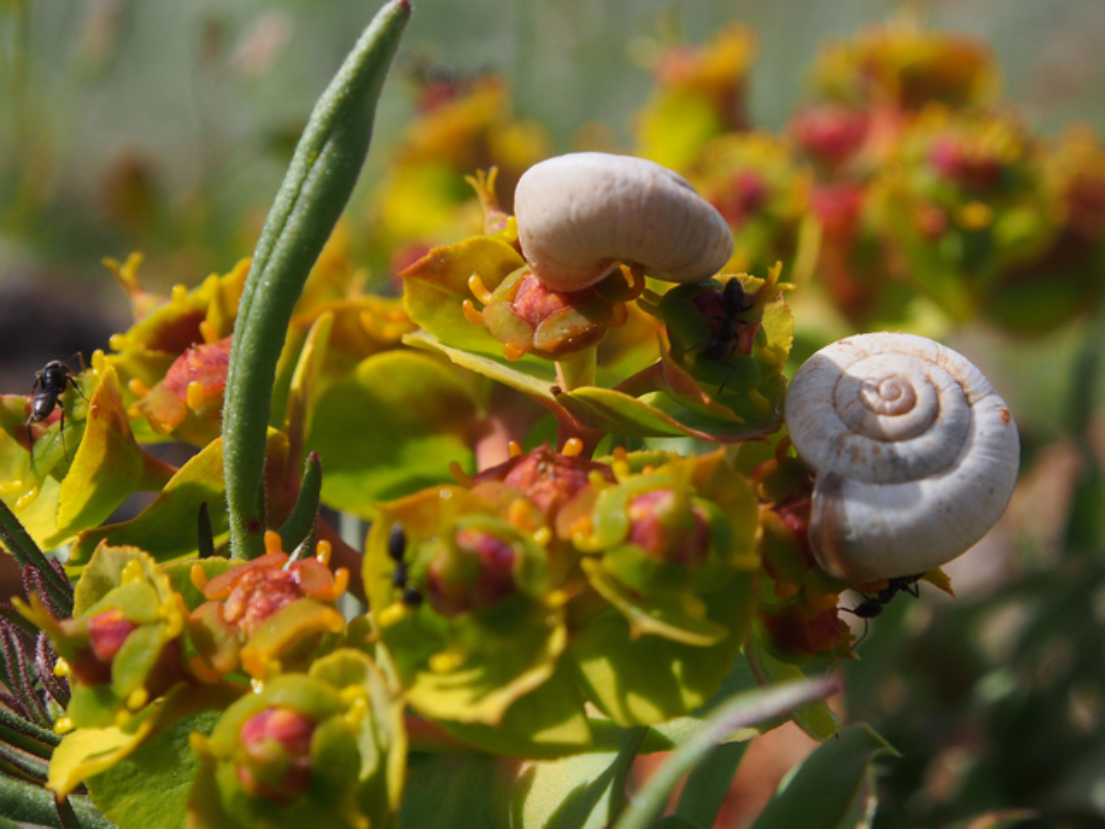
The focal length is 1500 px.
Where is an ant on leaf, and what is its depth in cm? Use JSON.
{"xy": [50, 398], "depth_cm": 8.4}
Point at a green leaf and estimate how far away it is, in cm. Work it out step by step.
Position in the image: (669, 415)
Edges: (556, 401), (777, 422)
Size in the image = sqrt((777 - 556)^2 + (422 - 401)^2) = 222 px
Real size: about 1.1 cm
Distance from the camera = focal length * real size / size in the image = 1500 * 1.1 / 222 = 7.4 cm
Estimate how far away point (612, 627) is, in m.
0.074
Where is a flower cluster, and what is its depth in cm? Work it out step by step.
Position in the image: (565, 593)
Edges: (378, 624), (755, 555)
Size in the image = sqrt((755 - 378)^2 + (624 - 555)^2) = 383 px
Real size: about 1.8 cm
Distance from the camera = focal length * real size / size in the image = 1500 * 1.8 / 383 = 7.0 cm
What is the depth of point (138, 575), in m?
0.073
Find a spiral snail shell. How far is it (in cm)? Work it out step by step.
Position in the image: (900, 455)
Edges: (877, 334), (921, 572)
Size in the image = sqrt((921 - 877)^2 + (572 - 334)^2) = 242 px
Real size: about 1.2 cm
Distance from the camera = focal length * real size / size in the image = 1500 * 1.2 / 242 = 7.4 cm
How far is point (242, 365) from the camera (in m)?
0.077
